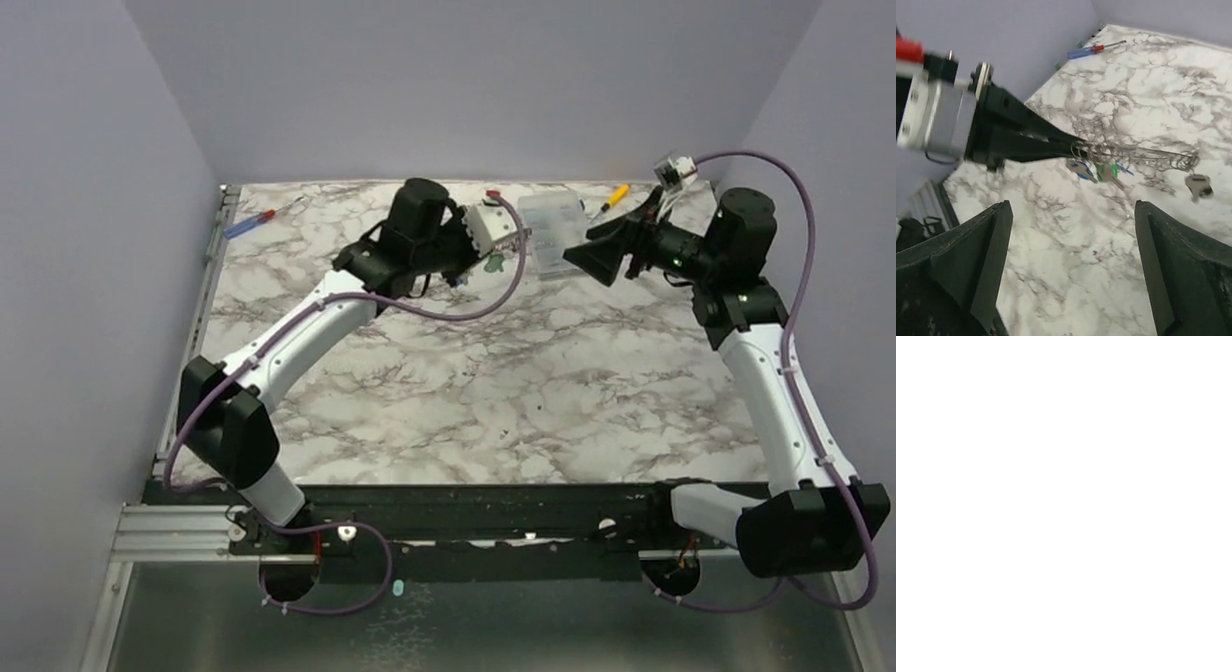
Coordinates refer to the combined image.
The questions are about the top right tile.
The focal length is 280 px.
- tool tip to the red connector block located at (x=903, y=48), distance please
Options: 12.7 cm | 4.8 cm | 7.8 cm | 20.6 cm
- 12.7 cm
